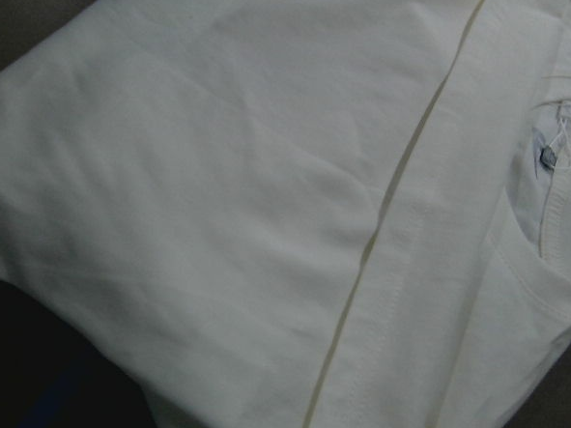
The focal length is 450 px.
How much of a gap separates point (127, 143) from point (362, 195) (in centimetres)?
12.6

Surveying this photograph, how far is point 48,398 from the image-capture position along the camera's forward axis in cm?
17.9

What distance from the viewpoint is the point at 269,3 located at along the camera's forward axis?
11.47 inches

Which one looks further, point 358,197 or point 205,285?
point 358,197

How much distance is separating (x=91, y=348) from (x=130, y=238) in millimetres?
50

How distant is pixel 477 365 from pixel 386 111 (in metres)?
0.152

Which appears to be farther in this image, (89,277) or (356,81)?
(356,81)

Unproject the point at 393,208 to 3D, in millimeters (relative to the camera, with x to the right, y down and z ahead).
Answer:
(60, -3, 246)

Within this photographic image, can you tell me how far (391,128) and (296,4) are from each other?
107 millimetres

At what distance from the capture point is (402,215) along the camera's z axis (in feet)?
0.802

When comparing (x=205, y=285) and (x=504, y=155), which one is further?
(x=504, y=155)

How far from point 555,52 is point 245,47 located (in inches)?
9.25

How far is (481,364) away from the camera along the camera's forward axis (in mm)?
215

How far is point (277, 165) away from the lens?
0.798 ft

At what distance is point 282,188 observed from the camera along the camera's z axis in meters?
0.238

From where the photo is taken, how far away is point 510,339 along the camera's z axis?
22.3 cm

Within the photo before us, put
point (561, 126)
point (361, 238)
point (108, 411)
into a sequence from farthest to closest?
1. point (561, 126)
2. point (361, 238)
3. point (108, 411)

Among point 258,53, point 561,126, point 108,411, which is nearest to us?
point 108,411

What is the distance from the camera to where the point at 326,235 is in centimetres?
23.1

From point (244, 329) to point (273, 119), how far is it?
0.120m

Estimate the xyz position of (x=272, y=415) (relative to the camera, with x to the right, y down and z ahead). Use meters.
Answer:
(-0.005, 0.086, 0.190)

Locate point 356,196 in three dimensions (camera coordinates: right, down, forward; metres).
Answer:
(0.039, -0.010, 0.245)

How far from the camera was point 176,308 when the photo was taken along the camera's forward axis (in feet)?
0.641
